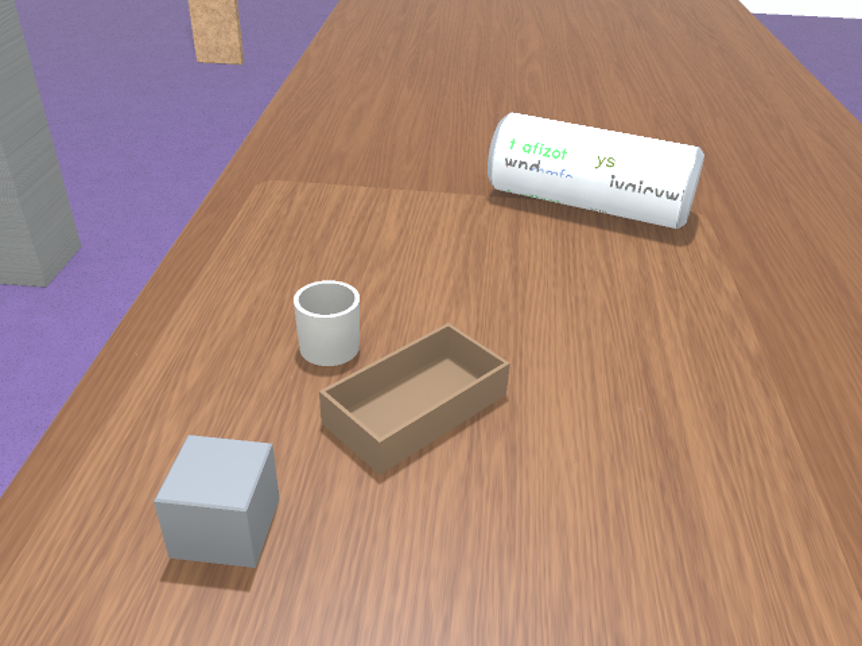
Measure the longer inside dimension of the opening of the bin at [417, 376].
approximately 3 inches

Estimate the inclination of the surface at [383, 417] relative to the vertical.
approximately 90°

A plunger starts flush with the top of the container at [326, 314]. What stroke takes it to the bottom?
approximately 1 inch

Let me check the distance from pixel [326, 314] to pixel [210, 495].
approximately 6 inches

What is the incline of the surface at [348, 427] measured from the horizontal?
approximately 89°

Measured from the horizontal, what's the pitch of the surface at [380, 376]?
approximately 90°

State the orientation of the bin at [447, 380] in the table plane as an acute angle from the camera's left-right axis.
approximately 43°

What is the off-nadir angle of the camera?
approximately 54°

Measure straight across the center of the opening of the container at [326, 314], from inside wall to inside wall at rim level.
approximately 1 inch

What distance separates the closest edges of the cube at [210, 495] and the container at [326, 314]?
approximately 3 inches

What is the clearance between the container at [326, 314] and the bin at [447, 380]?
approximately 1 inch

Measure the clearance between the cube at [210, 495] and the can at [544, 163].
approximately 11 inches

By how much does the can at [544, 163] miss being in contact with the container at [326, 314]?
approximately 7 inches

